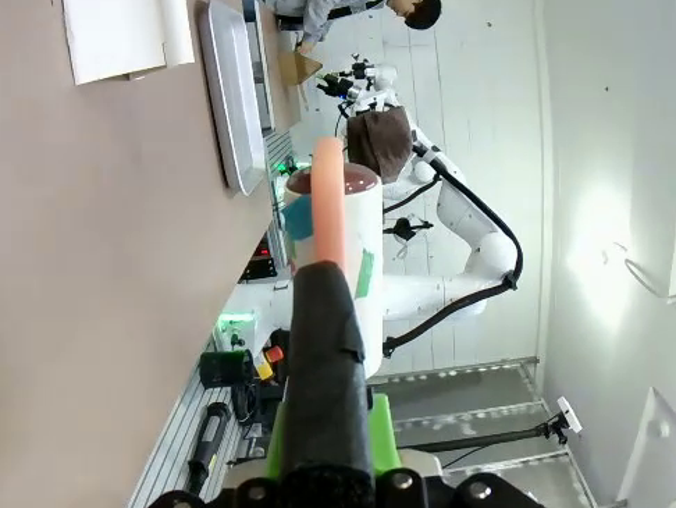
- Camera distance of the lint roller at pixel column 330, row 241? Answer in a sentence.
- I'd estimate 178 millimeters.
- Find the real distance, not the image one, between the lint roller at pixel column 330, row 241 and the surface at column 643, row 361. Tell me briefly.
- About 3195 millimeters, straight-line.
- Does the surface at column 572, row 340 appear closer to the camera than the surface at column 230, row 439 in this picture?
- No
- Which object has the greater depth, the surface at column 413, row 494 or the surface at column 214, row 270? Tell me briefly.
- The surface at column 214, row 270, by depth.
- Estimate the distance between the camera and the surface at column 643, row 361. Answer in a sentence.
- The depth is 2669 millimeters.
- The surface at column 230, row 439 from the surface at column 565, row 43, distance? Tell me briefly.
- Straight line: 3607 millimeters.
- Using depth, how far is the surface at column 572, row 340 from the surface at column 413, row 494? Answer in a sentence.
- They're about 4213 millimeters apart.
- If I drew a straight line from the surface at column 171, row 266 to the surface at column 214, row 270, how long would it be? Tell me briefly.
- Roughly 166 millimeters.
